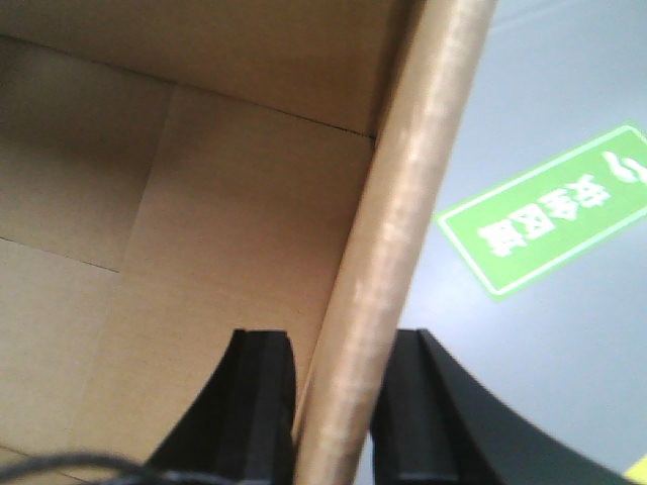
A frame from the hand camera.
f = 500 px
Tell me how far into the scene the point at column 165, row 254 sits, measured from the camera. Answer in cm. It's 31 centimeters away.
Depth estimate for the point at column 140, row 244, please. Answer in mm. Looks like 314 millimeters.
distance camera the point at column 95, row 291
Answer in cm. Looks like 31 centimeters.
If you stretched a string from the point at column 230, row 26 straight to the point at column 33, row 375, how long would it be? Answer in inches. My estimate is 9 inches.
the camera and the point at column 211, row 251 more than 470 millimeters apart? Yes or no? No
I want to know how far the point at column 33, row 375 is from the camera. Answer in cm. About 30 centimeters.
